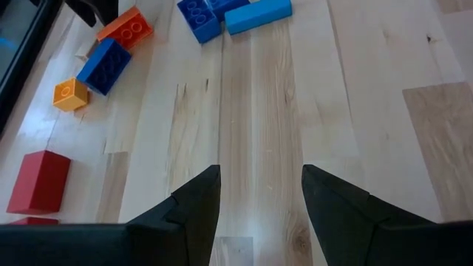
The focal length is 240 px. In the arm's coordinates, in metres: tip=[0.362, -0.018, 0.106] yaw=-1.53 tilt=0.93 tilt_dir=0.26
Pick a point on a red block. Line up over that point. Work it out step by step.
Red block: pixel (38, 189)
Going straight down, the gripper lands at: (286, 220)
Gap right in the image: about -0.236 m
Gap up in the image: about 0.038 m
Image right, in the arm's axes = (cos(yaw), sin(yaw)) = (cos(-1.53), sin(-1.53)) = (0.041, -0.999)
Image up, in the arm's axes = (-sin(yaw), cos(yaw)) = (0.999, 0.041)
Move = gap right * image right + gap up * image up = -0.236 * (0.041, -0.999) + 0.038 * (0.999, 0.041) = (0.028, 0.237) m
New position = tip + move = (0.362, -0.018) + (0.028, 0.237) = (0.390, 0.219) m
Length of the move = sqrt(0.028^2 + 0.237^2) = 0.239 m
Lined up before moving (within 0.02 m)? 0.239 >= 0.02, so no
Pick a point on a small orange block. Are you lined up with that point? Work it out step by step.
Small orange block: pixel (128, 29)
Going straight down, the gripper lands at: (286, 220)
Gap right in the image: about -0.172 m
Gap up in the image: about 0.243 m
Image right, in the arm's axes = (cos(yaw), sin(yaw)) = (cos(-1.53), sin(-1.53)) = (0.041, -0.999)
Image up, in the arm's axes = (-sin(yaw), cos(yaw)) = (0.999, 0.041)
Move = gap right * image right + gap up * image up = -0.172 * (0.041, -0.999) + 0.243 * (0.999, 0.041) = (0.236, 0.182) m
New position = tip + move = (0.362, -0.018) + (0.236, 0.182) = (0.598, 0.164) m
Length of the move = sqrt(0.236^2 + 0.182^2) = 0.298 m
Lined up (within 0.02 m)? 0.298 >= 0.02, so no
